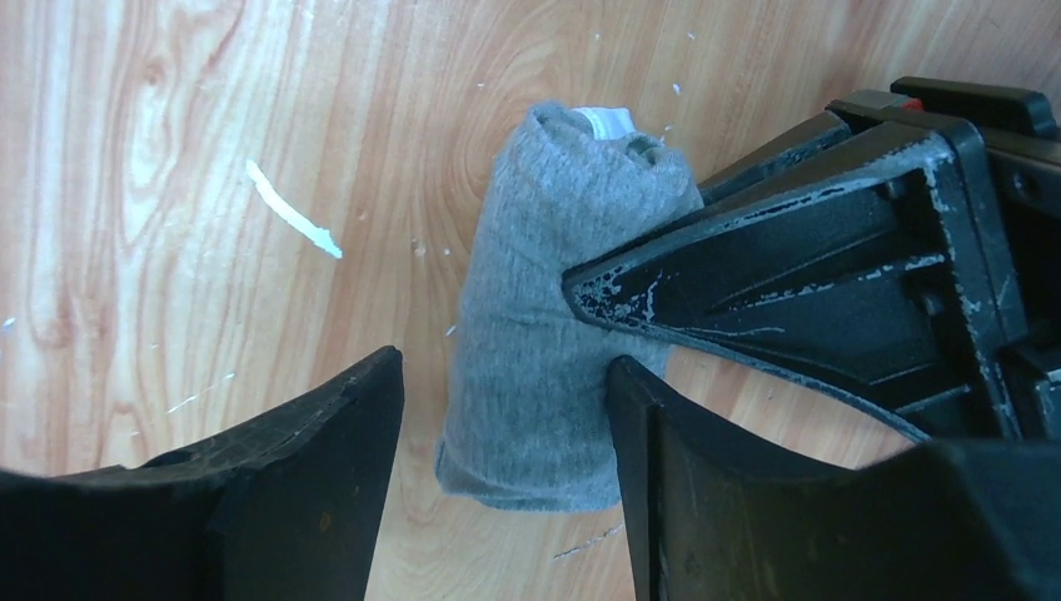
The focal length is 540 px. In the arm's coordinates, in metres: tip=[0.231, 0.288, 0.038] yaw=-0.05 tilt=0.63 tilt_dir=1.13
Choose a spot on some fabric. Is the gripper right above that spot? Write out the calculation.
Fabric: pixel (583, 190)
Where the gripper would land: (503, 362)
Offset right in the picture ≈ 0.016 m
Offset up in the picture ≈ 0.049 m
Picture right, in the arm's axes = (cos(yaw), sin(yaw)) = (cos(-0.05), sin(-0.05)) = (0.999, -0.050)
Picture up, in the arm's axes = (-sin(yaw), cos(yaw)) = (0.050, 0.999)
Move = offset right * picture right + offset up * picture up = 0.016 * (0.999, -0.050) + 0.049 * (0.050, 0.999) = (0.018, 0.048) m
Goal = tip + move = (0.231, 0.288) + (0.018, 0.048) = (0.249, 0.336) m
Length of the move = sqrt(0.018^2 + 0.048^2) = 0.051 m
Lined up (within 0.02 m)? 0.051 >= 0.02, so no
